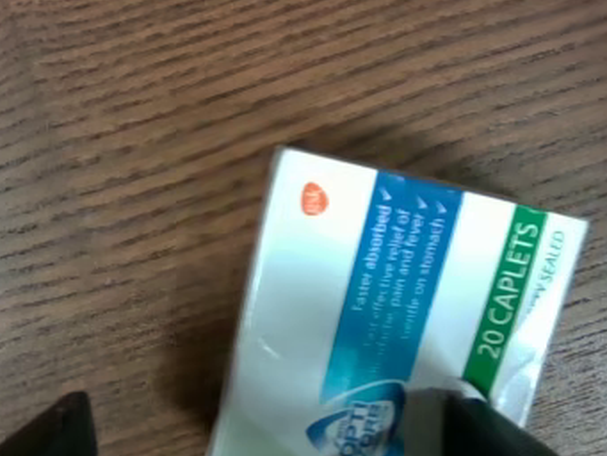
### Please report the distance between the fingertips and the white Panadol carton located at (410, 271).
Around 3.5 centimeters to the white Panadol carton.

